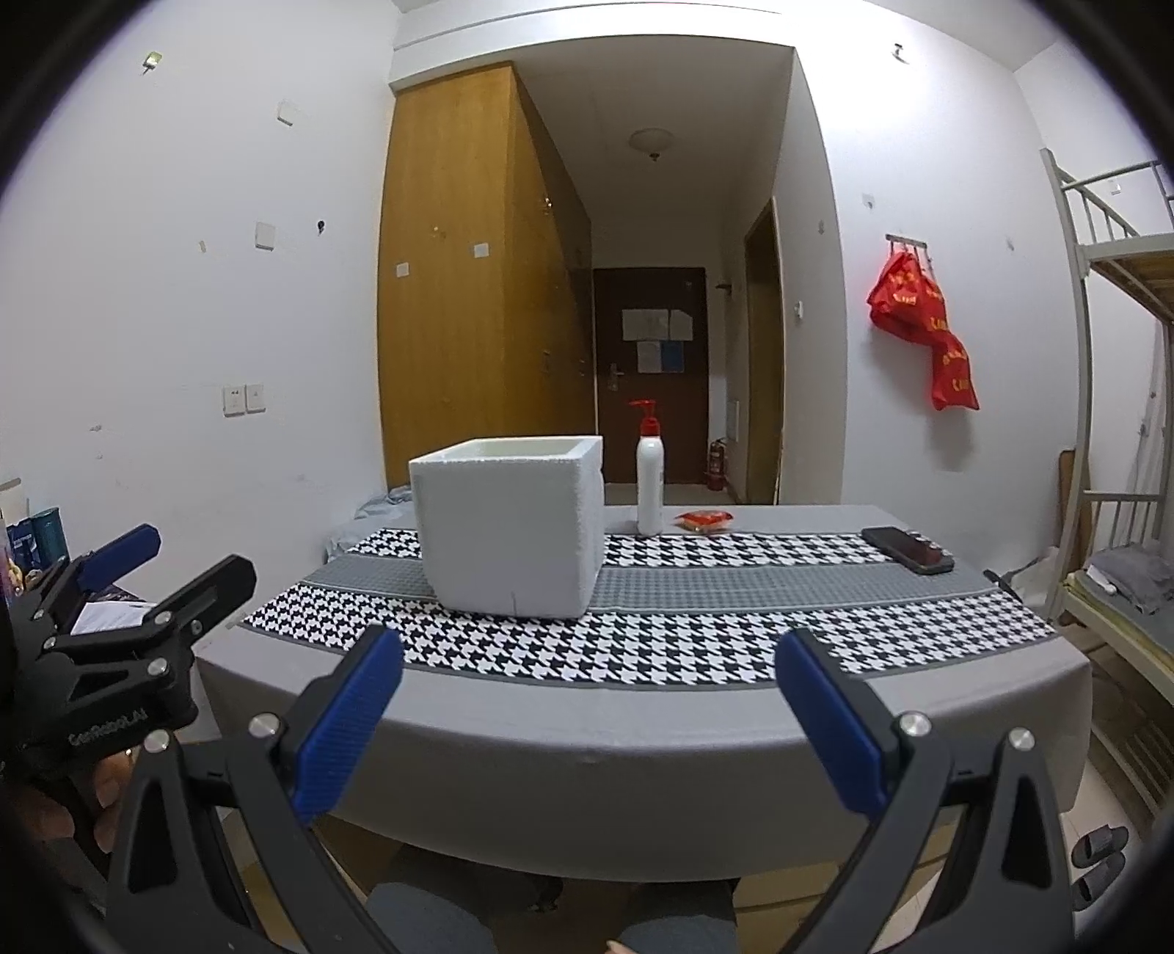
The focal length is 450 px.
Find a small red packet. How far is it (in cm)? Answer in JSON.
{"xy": [703, 521], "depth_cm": 67.5}
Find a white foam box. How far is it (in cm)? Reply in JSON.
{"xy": [507, 511], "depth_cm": 41.2}
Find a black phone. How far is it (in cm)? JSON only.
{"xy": [923, 558], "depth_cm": 48.9}
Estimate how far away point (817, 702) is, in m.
0.083
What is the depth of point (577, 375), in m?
3.250
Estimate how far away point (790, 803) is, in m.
0.251
